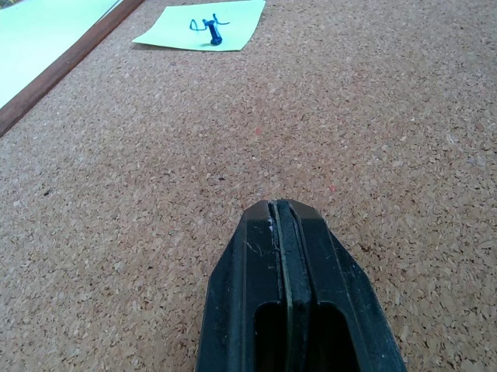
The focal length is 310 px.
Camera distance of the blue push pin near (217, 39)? about 18.8 cm
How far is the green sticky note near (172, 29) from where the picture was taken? about 20.9 cm
